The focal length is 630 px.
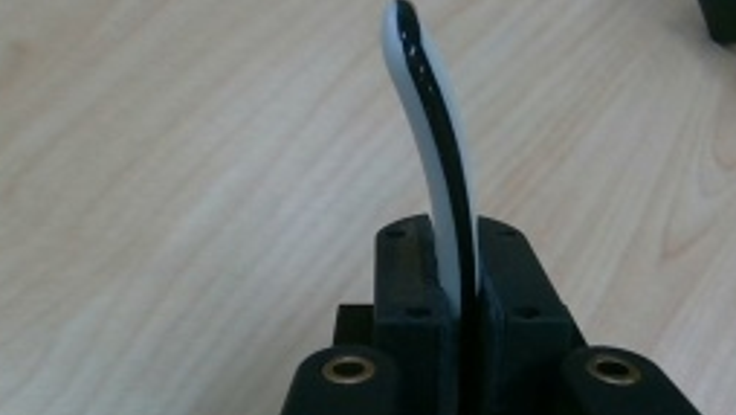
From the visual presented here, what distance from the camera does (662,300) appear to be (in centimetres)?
19.3

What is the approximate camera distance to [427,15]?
25.0 cm

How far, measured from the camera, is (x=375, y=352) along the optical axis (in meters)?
0.076

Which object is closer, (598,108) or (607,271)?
(607,271)

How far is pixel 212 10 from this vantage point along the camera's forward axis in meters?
0.244

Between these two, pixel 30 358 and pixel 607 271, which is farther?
pixel 607 271

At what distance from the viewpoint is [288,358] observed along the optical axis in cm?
17.9

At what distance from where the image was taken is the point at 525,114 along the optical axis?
228 millimetres

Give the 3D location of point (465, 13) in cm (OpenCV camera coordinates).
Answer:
(3.8, -7.6, 25.2)

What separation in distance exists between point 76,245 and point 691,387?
189mm

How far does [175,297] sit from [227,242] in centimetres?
2.3

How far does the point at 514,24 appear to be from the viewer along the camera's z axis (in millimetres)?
250

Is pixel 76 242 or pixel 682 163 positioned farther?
pixel 682 163

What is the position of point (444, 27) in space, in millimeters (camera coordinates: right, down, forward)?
(30, -69, 247)

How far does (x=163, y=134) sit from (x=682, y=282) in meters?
0.177

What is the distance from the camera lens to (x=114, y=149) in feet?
0.691

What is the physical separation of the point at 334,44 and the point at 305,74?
0.018 metres

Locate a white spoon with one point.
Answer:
(433, 149)

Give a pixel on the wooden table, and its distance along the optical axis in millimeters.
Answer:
[30,163], 207 millimeters
